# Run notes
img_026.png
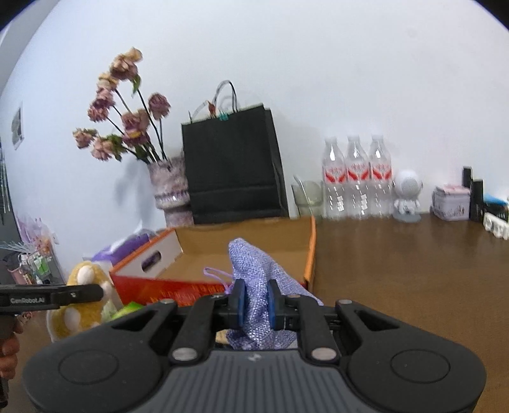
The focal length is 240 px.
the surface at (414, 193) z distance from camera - 20.2 inches
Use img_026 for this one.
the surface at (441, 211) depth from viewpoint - 19.8 inches
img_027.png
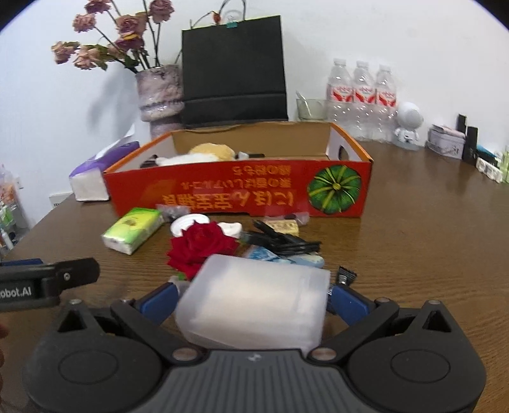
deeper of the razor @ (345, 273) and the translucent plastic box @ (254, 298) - the razor
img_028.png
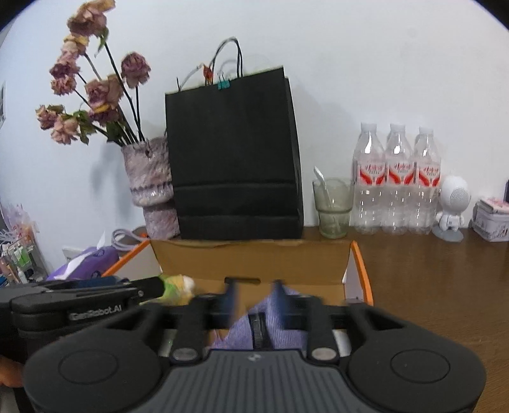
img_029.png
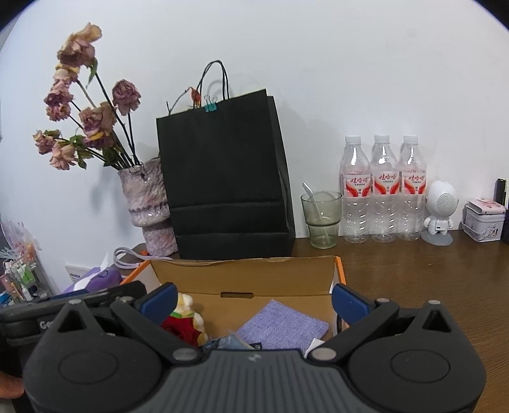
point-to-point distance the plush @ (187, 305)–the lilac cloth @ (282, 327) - 5.3 inches
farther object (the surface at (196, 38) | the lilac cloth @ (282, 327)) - the surface at (196, 38)
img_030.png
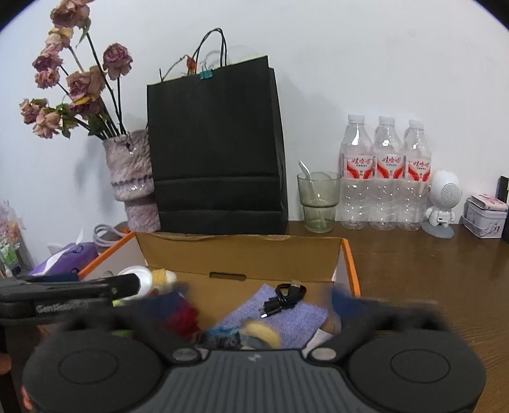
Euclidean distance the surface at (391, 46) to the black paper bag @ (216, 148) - 16.6 inches
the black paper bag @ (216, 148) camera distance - 15.4 inches
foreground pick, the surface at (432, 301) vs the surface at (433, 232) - the surface at (432, 301)
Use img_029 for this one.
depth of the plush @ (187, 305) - 12.3 inches
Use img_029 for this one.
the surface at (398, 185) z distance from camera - 16.2 inches
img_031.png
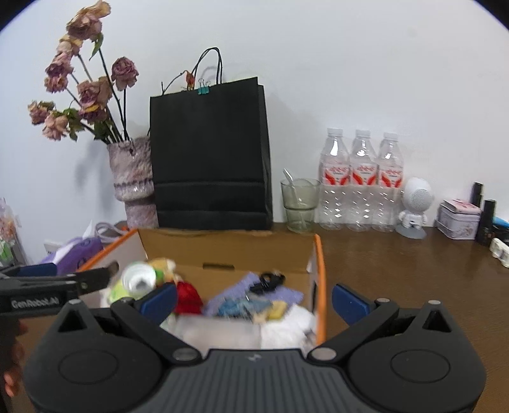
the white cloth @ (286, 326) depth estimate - 9.2 inches
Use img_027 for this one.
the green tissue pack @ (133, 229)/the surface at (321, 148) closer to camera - the green tissue pack @ (133, 229)
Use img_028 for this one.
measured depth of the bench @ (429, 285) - 11.2 inches
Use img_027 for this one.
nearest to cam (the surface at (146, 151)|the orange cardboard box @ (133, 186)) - the orange cardboard box @ (133, 186)
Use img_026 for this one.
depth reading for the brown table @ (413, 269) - 13.3 inches
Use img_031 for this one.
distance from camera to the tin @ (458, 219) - 16.3 inches
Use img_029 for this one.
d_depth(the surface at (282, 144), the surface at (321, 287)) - 4.9 inches
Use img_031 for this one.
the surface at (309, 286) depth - 13.1 inches
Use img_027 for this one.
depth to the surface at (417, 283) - 6.8 inches
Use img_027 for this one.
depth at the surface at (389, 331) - 2.9 inches
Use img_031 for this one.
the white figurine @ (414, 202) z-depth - 17.3 inches
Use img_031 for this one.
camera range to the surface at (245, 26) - 16.0 inches
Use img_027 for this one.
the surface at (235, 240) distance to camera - 8.1 inches
